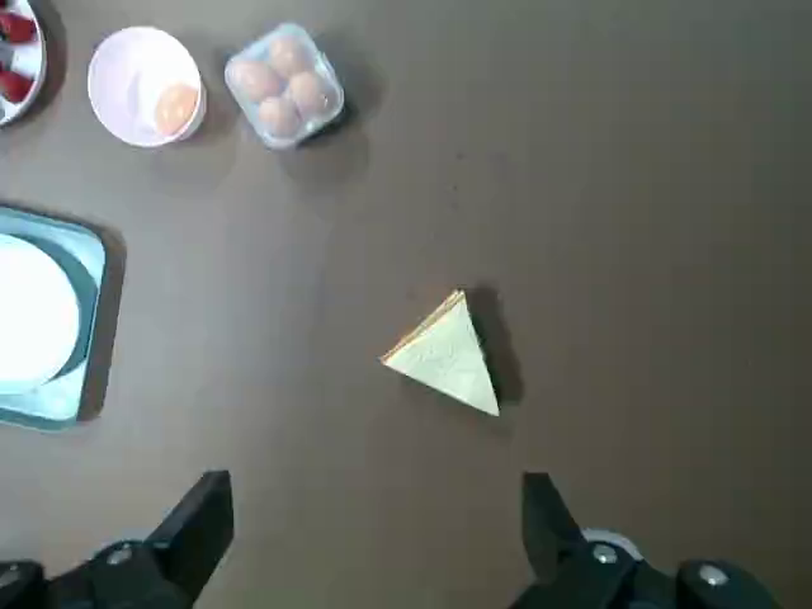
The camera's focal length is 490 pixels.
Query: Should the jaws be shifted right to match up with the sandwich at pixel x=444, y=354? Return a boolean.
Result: True
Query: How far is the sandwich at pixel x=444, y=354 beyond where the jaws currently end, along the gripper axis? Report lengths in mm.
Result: 383mm.
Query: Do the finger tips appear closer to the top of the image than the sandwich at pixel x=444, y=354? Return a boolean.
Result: False.
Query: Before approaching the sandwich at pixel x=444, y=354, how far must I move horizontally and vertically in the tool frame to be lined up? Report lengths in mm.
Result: Right: 48mm; down: 43mm.
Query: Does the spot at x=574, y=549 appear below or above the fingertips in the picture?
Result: Below.
